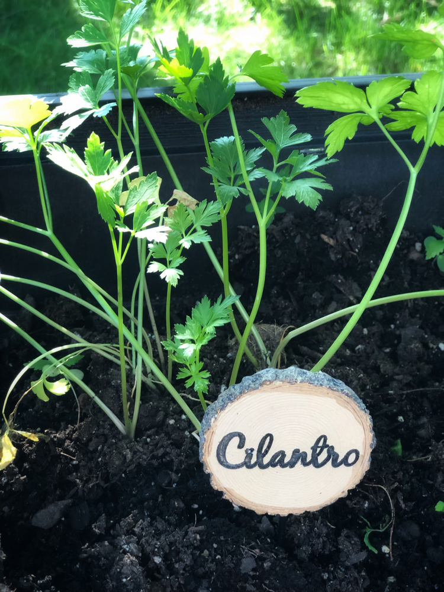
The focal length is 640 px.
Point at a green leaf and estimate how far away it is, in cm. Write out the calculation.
Location: (333, 97)
Edge pixels: (296, 93), (366, 100)
Size in pixels = √((366 − 296)² + (100 − 93)²) = 70 px
Actual size ≈ 3.1 cm
Depth = focal length × actual size ÷ size in pixels = 640 × 3.1 ÷ 70 = 28.3 cm
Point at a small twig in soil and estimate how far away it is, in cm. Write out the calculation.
Location: (392, 514)
Edge pixels: (380, 485), (392, 560)
Size in pixels = √((392 − 380)² + (560 − 485)²) = 76 px
Actual size ≈ 3.7 cm
Depth = focal length × actual size ÷ size in pixels = 640 × 3.7 ÷ 76 = 31.2 cm
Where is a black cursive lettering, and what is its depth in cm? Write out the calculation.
Location: (282, 454)
Edge pixels: (216, 451), (358, 457)
Size in pixels = √((358 − 216)² + (457 − 451)²) = 142 px
Actual size ≈ 6.3 cm
Depth = focal length × actual size ÷ size in pixels = 640 × 6.3 ÷ 142 = 28.4 cm
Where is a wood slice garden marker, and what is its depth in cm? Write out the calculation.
Location: (286, 441)
Edge pixels: (200, 450), (372, 433)
Size in pixels = √((372 − 200)² + (450 − 433)²) = 173 px
Actual size ≈ 7.5 cm
Depth = focal length × actual size ÷ size in pixels = 640 × 7.5 ÷ 173 = 27.7 cm
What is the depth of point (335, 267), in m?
0.393
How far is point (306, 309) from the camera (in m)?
0.381
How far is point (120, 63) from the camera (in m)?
0.307
